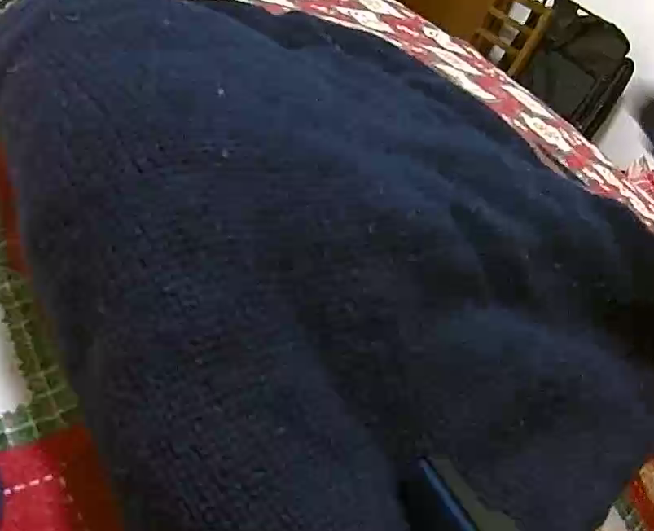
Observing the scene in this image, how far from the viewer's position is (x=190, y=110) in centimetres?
12.3

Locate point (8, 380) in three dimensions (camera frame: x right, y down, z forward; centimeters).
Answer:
(-8.6, 3.1, 11.3)

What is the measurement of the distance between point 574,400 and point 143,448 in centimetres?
13.7

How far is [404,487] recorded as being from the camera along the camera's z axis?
0.342 ft

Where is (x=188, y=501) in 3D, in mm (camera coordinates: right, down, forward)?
(-23, 41, 78)

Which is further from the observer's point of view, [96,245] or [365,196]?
[365,196]

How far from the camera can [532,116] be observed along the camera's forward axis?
62.3 cm

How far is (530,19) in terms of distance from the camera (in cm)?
204.0

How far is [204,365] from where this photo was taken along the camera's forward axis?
9.1cm

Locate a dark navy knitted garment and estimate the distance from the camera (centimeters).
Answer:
(296,269), 11.0 centimeters

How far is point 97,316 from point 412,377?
7.4 cm

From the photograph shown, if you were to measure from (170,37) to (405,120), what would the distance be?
97 millimetres

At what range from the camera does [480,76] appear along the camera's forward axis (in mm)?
677

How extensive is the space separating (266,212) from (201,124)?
0.101ft

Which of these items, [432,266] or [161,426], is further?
[432,266]

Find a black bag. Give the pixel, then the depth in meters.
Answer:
(574, 58), 1.834 meters

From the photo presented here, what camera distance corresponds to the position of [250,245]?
10.7 cm

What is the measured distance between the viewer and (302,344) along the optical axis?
10.4cm
